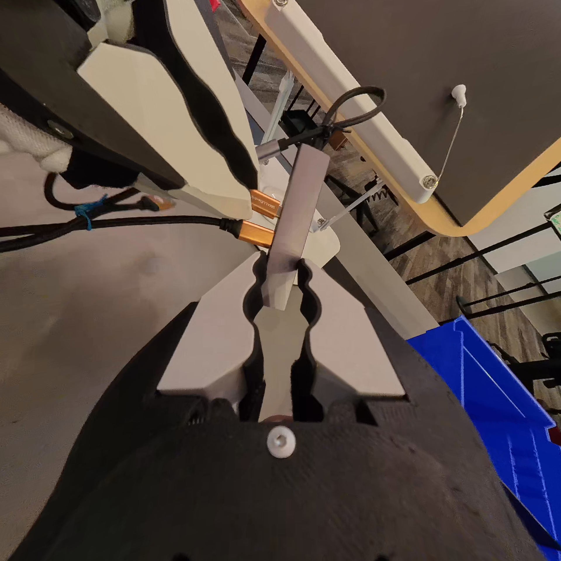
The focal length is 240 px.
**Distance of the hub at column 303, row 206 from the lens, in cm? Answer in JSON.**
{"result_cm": 14.6}

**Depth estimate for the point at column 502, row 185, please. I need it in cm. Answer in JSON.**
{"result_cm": 22.6}

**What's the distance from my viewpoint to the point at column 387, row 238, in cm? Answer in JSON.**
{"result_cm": 228.4}

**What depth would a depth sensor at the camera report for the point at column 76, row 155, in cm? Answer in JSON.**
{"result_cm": 8.7}

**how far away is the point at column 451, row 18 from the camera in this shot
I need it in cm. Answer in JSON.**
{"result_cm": 20.9}

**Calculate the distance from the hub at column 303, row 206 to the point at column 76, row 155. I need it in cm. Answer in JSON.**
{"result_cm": 10.8}

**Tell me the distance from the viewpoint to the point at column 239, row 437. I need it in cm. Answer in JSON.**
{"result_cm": 5.0}

